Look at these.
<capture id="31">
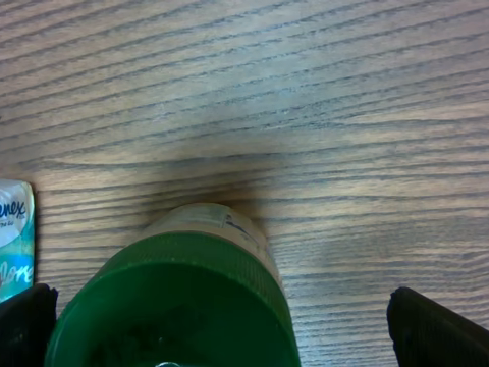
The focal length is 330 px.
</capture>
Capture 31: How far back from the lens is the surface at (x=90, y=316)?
7.1 cm

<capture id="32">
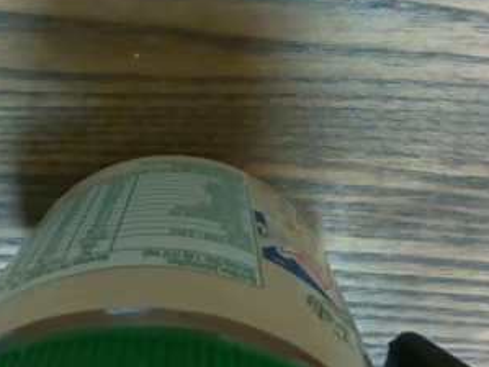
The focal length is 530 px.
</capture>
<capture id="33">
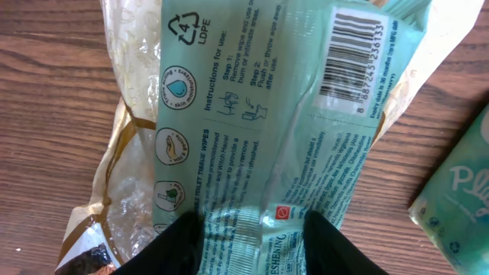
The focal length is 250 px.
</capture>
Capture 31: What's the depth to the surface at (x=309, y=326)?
16.8 cm

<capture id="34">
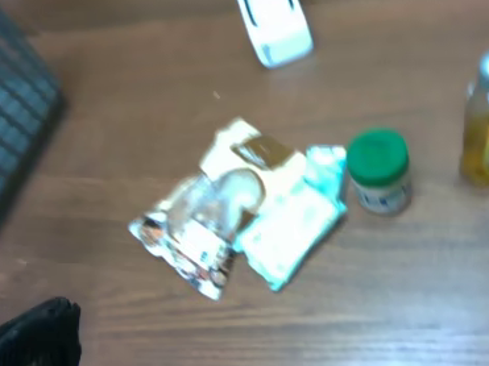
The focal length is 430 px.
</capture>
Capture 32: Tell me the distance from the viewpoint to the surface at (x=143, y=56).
10.4 cm

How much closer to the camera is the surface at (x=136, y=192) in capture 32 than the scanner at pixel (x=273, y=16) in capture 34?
55.4 cm

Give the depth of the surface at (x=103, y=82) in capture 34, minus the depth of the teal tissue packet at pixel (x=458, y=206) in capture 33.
73.0 cm

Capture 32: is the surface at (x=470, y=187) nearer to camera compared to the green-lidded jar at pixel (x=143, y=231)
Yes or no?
no

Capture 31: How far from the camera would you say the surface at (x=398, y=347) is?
9.2 cm

